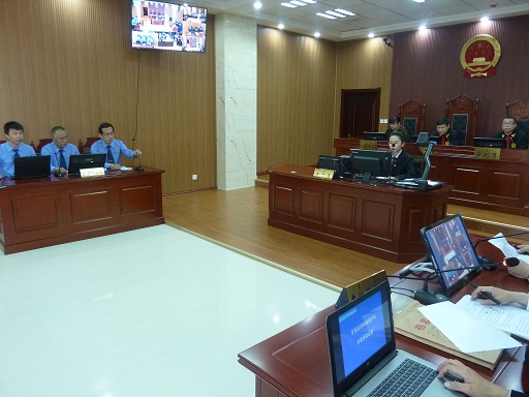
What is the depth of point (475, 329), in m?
1.423
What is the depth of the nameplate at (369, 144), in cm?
698.4
